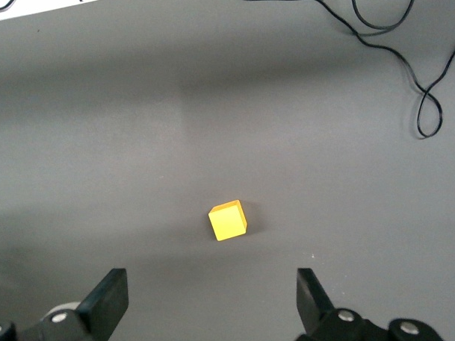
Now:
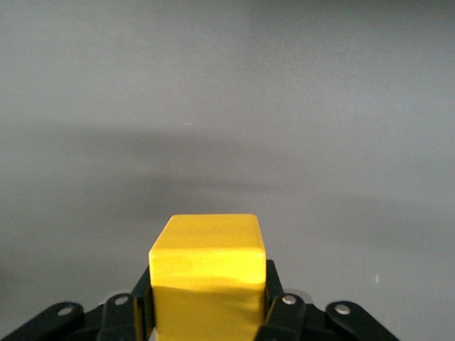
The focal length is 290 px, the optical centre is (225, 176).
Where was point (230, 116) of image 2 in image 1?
[184, 167]
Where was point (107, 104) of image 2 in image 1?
[111, 177]
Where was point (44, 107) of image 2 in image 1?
[74, 187]
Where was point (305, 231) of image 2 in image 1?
[251, 231]
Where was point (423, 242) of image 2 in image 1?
[331, 221]
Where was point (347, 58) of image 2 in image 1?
[242, 119]
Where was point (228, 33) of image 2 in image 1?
[172, 121]
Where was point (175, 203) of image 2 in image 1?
[163, 230]
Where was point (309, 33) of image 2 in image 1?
[217, 111]
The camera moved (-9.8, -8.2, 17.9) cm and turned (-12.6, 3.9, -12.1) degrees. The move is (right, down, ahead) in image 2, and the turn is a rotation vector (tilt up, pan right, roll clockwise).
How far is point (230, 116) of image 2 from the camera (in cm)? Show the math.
In image 1: (184, 167)
Lens distortion: small
Without the rotation = (184, 167) rotated by (12.6, -3.9, 12.1) degrees = (172, 91)
Shift in x = 172 - 230 = -58 px
Pixels from centre = 172 - 225 = -53 px
Depth = (focal length × move right - pixels from centre × move ahead) / shift = (290 × (-9.8) - (-53) × 17.9) / (-58) = (-2842 - (-948.7)) / (-58) = -1893.3 / (-58) = 32.6 cm
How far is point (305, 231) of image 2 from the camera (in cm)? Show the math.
In image 1: (251, 231)
Lens distortion: small
Without the rotation = (251, 231) rotated by (12.6, -3.9, 12.1) degrees = (226, 169)
Shift in x = 226 - 305 = -79 px
Pixels from centre = 226 - 225 = 1 px
Depth = (focal length × move right - pixels from centre × move ahead) / shift = (290 × (-9.8) - 1 × 17.9) / (-79) = (-2842 - 17.9) / (-79) = -2859.9 / (-79) = 36.2 cm
